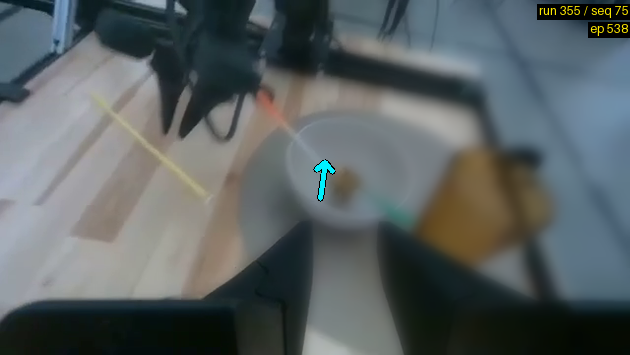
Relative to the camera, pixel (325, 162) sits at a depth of 17 in.
